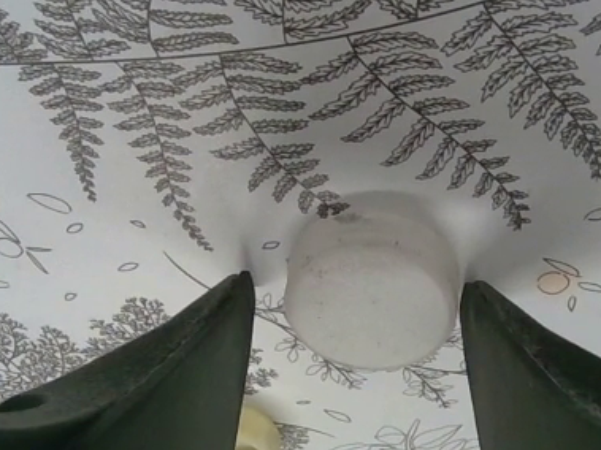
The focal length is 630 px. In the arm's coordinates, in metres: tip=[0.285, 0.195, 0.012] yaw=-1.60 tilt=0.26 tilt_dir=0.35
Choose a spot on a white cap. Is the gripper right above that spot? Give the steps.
White cap: at (373, 262)
Spot straight below the gripper: (355, 289)
Error right in the picture ≈ 0.005 m
Error up in the picture ≈ 0.016 m
Picture right, in the arm's axes = (cos(yaw), sin(yaw)) = (cos(-1.60), sin(-1.60)) = (-0.029, -1.000)
Picture up, in the arm's axes = (-sin(yaw), cos(yaw)) = (1.000, -0.029)
Move = error right × picture right + error up × picture up = 0.005 × (-0.029, -1.000) + 0.016 × (1.000, -0.029) = (0.016, -0.005) m
New position = tip + move = (0.285, 0.195) + (0.016, -0.005) = (0.301, 0.190) m
Distance to move = √(0.016² + (-0.005)²) = 0.017 m
Lined up (within 0.02 m)? 0.017 < 0.02, so yes
